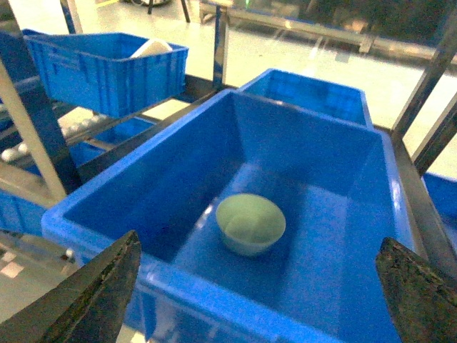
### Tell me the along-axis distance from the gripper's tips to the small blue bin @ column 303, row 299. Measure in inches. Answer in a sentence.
Measured along the approach axis, the fingertips are short of the small blue bin @ column 303, row 299 by 8.1 in.

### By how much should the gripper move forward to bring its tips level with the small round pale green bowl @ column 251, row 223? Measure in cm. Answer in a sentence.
The small round pale green bowl @ column 251, row 223 lies ahead of the gripper tips, along the gripper axis, by 34.5 cm.

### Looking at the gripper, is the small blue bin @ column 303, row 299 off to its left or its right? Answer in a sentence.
For alignment with the small blue bin @ column 303, row 299, the direction of travel is right.

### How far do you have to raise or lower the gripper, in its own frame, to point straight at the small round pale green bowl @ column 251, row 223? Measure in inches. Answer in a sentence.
In the end effector's frame, the vertical correction needed to align with the small round pale green bowl @ column 251, row 223 is 10.8 in down.

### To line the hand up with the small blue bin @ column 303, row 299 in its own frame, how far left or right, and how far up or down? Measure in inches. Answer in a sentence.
In the gripper frame, pointing the fingers straight at the small blue bin @ column 303, row 299 calls for a shift of 3.7 in right and 12.1 in down.

